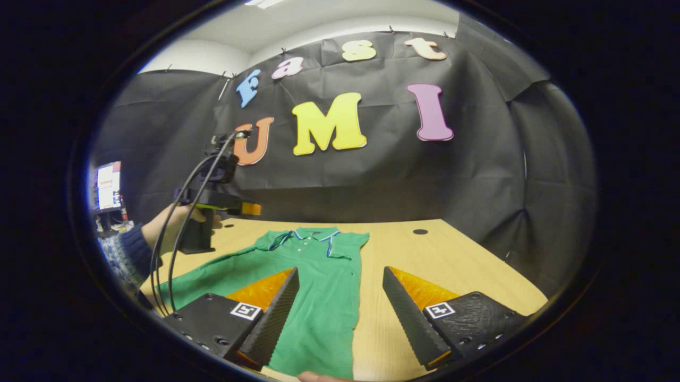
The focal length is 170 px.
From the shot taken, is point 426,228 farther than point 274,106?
No

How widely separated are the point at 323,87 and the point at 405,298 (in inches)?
38.04

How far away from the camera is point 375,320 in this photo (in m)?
0.20

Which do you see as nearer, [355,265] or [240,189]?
[355,265]

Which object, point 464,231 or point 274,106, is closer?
point 464,231

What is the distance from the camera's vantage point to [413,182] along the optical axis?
64.9 centimetres

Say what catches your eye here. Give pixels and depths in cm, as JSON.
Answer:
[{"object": "table", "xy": [451, 255], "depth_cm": 35.2}]

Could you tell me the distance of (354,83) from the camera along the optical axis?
0.67 metres

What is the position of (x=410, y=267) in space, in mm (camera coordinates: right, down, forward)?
(161, 189, 339)

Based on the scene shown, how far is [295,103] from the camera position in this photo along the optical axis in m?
0.76

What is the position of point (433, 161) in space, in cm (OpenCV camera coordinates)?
(37.1, -15.8, 60.4)

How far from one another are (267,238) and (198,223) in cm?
36.2

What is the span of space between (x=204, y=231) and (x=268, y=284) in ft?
0.67

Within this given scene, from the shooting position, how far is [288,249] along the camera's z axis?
47.6cm

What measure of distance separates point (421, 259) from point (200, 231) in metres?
0.48

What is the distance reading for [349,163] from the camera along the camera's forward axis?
2.322ft

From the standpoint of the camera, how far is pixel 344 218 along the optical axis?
2.480 ft

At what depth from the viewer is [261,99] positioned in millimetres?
814
